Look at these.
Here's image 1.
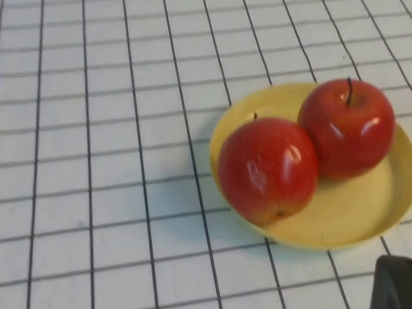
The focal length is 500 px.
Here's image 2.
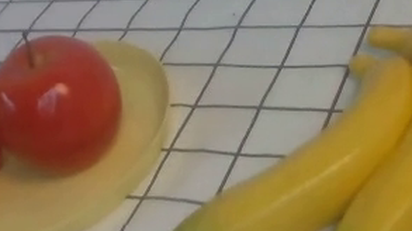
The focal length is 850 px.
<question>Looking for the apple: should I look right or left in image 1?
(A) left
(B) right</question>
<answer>(B)</answer>
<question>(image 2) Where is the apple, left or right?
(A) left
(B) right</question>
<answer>(A)</answer>
